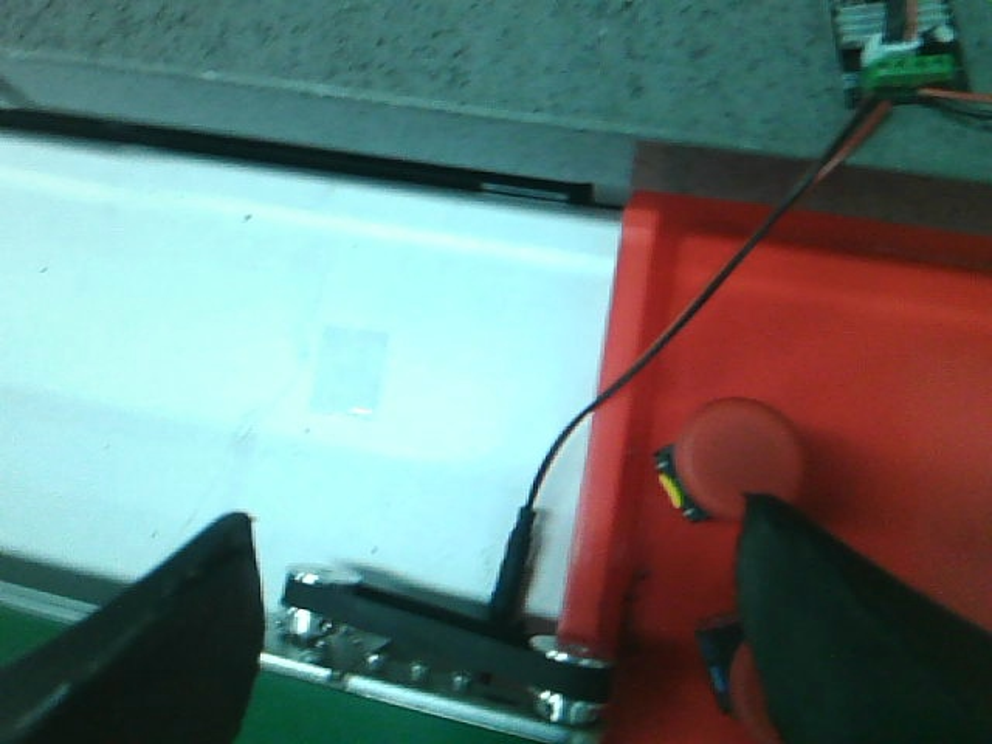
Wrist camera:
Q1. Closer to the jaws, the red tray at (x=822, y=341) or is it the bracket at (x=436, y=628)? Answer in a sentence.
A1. The bracket is the closer one.

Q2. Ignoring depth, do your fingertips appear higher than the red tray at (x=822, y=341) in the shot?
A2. No.

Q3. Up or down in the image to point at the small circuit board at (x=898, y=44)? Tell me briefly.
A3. Up, as the camera sees it.

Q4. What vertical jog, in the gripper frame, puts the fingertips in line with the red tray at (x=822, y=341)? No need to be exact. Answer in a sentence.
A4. Move the gripper 31 millimetres down.

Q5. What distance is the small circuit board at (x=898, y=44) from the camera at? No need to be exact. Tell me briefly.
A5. 217 millimetres or so.

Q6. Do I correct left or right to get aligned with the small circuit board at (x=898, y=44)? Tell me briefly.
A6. My answer: right.

